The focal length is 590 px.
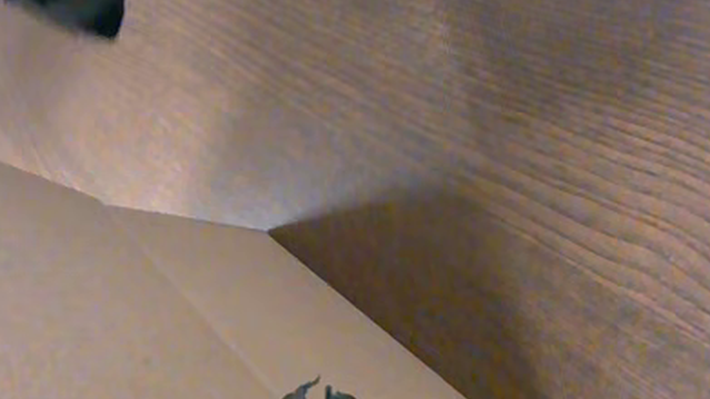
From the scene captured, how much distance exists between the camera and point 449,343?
0.800 ft

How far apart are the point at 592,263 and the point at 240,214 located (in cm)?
19.3

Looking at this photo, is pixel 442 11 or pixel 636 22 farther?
pixel 442 11

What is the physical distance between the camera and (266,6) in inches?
13.75

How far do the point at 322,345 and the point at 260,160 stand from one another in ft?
0.477

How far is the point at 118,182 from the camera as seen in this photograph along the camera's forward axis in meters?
0.421

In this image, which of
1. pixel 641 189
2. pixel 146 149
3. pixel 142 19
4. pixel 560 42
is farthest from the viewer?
pixel 142 19

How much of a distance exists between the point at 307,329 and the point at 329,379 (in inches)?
1.47

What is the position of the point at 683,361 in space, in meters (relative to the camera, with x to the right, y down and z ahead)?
(0.105, 0.052, 0.193)

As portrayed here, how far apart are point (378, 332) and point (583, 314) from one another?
0.278ft

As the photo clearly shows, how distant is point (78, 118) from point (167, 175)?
0.149 m

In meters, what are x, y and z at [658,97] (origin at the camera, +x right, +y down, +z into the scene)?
(0.105, -0.036, 0.211)

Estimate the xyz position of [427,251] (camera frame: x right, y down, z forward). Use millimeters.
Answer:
(31, 22, 257)

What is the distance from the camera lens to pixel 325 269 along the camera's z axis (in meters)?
0.289

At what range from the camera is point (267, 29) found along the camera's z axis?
345mm

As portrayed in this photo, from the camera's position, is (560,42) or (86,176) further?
(86,176)

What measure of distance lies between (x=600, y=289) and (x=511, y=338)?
3.8cm

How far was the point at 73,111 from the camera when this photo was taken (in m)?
0.485

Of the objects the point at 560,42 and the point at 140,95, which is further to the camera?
the point at 140,95

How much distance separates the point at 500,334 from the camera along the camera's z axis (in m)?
0.232

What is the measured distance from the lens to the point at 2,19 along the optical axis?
2.059ft

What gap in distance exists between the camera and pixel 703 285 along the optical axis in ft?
0.635

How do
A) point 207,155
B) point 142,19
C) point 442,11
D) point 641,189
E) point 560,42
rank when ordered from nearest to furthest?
point 641,189 < point 560,42 < point 442,11 < point 207,155 < point 142,19
